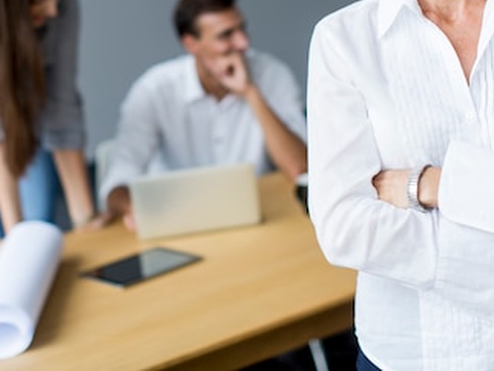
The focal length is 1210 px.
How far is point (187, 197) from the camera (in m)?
3.240
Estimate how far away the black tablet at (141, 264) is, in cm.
298.6
